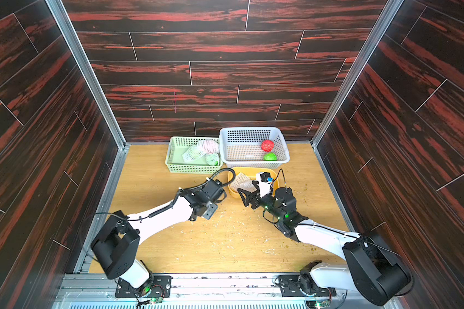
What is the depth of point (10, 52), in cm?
56.5
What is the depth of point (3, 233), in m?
0.54
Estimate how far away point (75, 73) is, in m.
0.84
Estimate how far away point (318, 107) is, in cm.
107.1
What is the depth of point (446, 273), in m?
0.57
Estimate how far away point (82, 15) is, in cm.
75.0
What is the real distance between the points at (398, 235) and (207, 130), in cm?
93.3
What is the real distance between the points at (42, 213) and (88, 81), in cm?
59.3
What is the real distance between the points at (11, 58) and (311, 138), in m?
1.38
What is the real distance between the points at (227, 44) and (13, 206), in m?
0.90
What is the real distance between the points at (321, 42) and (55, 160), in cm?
111.3
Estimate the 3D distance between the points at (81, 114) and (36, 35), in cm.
30.3
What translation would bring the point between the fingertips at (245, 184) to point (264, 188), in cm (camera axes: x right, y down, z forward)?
5.2, 0.1, -10.8
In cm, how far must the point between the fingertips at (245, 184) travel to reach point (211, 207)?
18.0
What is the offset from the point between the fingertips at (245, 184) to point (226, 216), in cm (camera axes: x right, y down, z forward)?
-6.9, 15.4, 8.2
